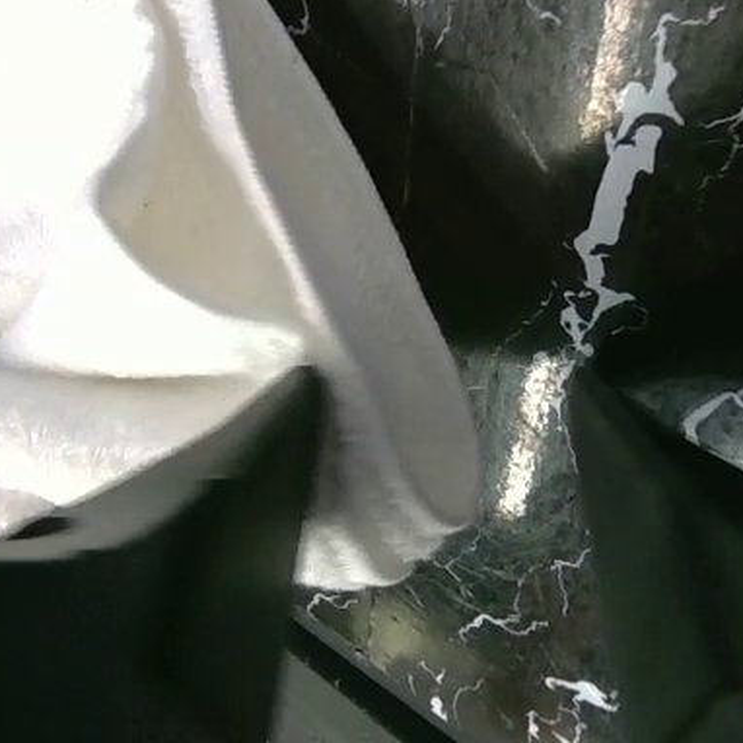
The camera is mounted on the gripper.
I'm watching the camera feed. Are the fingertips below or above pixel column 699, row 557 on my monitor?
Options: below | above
above

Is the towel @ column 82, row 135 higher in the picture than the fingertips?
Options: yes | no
yes

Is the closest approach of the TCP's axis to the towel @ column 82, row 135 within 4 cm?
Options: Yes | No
No

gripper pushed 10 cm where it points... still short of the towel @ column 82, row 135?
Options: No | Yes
No

